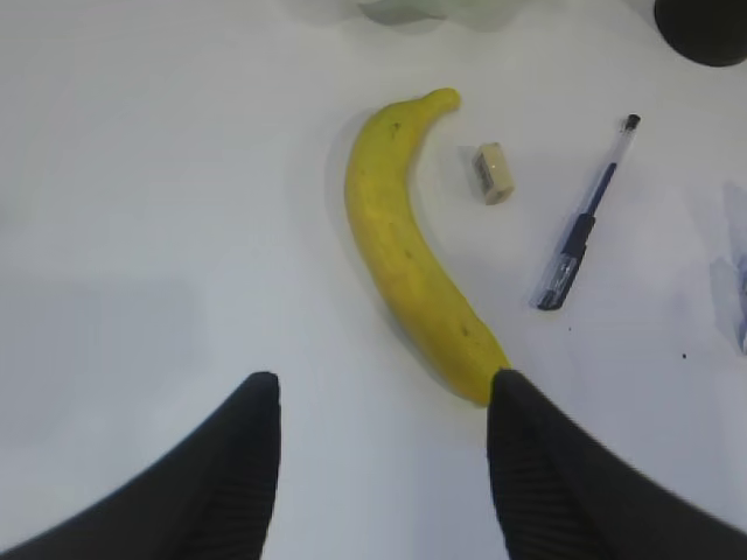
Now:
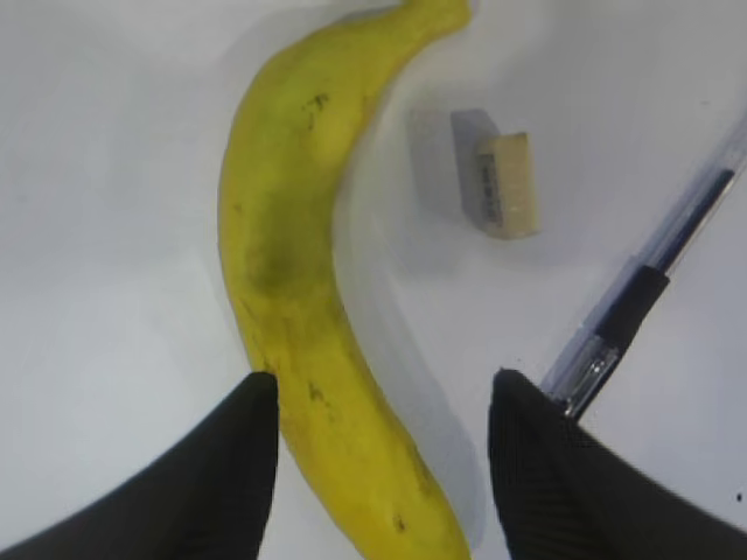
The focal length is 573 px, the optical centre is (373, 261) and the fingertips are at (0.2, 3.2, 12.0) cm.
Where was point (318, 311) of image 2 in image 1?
[405, 218]
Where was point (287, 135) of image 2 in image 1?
[383, 140]
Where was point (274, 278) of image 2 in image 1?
[382, 203]
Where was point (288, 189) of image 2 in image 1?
[385, 163]
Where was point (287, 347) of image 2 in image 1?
[391, 235]
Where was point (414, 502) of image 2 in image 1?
[471, 320]
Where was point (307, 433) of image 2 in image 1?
[406, 278]
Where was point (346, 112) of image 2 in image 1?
[408, 133]
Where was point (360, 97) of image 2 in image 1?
[413, 128]
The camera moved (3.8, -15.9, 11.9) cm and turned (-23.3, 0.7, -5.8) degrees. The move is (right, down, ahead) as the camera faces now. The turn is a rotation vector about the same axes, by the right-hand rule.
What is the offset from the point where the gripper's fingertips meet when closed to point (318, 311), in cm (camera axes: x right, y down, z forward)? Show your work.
Same point in image 1: (405, 218)
Lens distortion: small
With the camera's turn undone = (405, 218) rotated by (23.3, -0.7, 5.8) degrees = (419, -34)
Disparity in y = -34 − 311 = -345 px
Pixels from centre = -34 − 261 = -295 px
Depth = (focal length × move down − pixels from centre × move ahead) / disparity = (573 × (-15.9) − (-295) × 11.9) / (-345) = (-9110.7 − (-3510.5)) / (-345) = -5600.2 / (-345) = 16.2 cm
Right of the camera = (x − centre x) × depth / focal length = (318 − 373) × 16.2 / 573 = -1.6 cm
Down from the camera = (y − centre y) × depth / focal length = (311 − 261) × 16.2 / 573 = 1.4 cm
From the fingertips = (right, down, depth) − fingertips = (-1.6, 1.4, 16.2) − (0.2, 3.2, 12.0) = (-1.8, -1.8, 4.2) cm
Between the fingers? no
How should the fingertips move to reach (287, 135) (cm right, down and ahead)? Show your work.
Same point in image 1: (383, 140)
Lens distortion: small
With the camera's turn undone = (383, 140) rotated by (23.3, -0.7, 5.8) degrees = (405, -141)
Disparity in y = -141 − 135 = -276 px
Pixels from centre = -141 − 261 = -402 px
Depth = (focal length × move down − pixels from centre × move ahead) / disparity = (573 × (-15.9) − (-402) × 11.9) / (-276) = (-9110.7 − (-4783.8)) / (-276) = -4326.9 / (-276) = 15.7 cm
Right of the camera = (x − centre x) × depth / focal length = (287 − 373) × 15.7 / 573 = -2.4 cm
Down from the camera = (y − centre y) × depth / focal length = (135 − 261) × 15.7 / 573 = -3.5 cm
From the fingertips = (right, down, depth) − fingertips = (-2.4, -3.5, 15.7) − (0.2, 3.2, 12.0) = (-2.6, -6.7, 3.7) cm
Between the fingers? no
